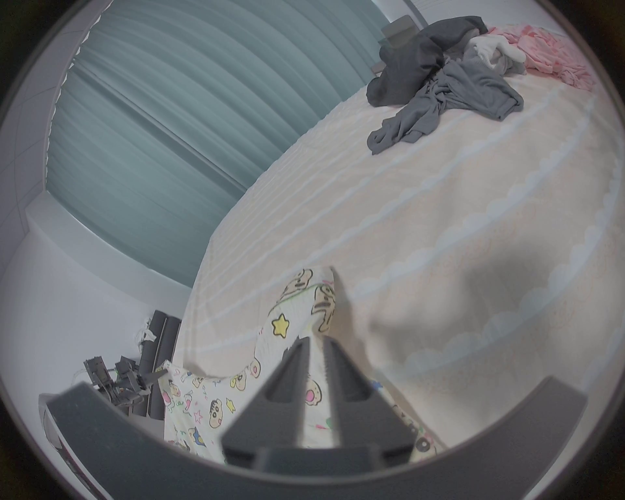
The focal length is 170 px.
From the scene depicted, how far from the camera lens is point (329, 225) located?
0.790 ft

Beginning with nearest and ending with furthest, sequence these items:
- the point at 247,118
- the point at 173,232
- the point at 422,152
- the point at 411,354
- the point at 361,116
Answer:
the point at 411,354 < the point at 422,152 < the point at 361,116 < the point at 247,118 < the point at 173,232

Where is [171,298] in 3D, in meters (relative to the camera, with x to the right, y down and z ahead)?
(-1.727, 0.596, 1.644)

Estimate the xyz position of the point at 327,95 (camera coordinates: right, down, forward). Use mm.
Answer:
(105, -1036, 882)

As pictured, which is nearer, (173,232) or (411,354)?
(411,354)

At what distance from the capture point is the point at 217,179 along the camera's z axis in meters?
1.152

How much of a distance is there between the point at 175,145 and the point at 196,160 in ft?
0.672

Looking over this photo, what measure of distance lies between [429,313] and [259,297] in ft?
0.803

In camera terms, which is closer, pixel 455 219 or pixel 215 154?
pixel 455 219

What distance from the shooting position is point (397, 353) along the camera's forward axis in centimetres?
10.4

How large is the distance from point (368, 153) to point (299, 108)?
102.5 centimetres

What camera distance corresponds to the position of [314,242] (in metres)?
0.245

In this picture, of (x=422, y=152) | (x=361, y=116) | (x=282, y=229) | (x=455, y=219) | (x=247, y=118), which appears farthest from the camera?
(x=247, y=118)

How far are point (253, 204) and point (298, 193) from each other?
1.202ft

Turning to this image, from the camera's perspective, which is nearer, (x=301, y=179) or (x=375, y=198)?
(x=375, y=198)

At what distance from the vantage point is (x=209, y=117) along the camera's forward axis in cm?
83.6

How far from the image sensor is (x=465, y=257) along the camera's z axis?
0.101m

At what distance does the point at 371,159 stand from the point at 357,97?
1.913ft

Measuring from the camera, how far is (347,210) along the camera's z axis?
0.751 feet

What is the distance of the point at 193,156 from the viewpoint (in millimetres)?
987

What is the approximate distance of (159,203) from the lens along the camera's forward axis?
3.789 feet

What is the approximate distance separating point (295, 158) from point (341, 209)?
0.476 m

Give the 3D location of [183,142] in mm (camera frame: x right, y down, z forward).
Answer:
(-924, -777, 893)
